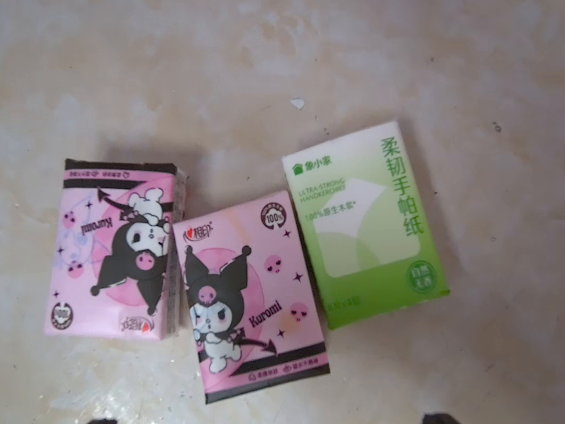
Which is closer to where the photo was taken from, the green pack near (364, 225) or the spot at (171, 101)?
green pack near (364, 225)
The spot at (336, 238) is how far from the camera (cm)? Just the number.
15.3
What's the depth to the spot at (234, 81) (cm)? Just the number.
19.8
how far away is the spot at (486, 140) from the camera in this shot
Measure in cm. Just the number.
19.2
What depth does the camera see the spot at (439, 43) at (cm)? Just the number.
20.3
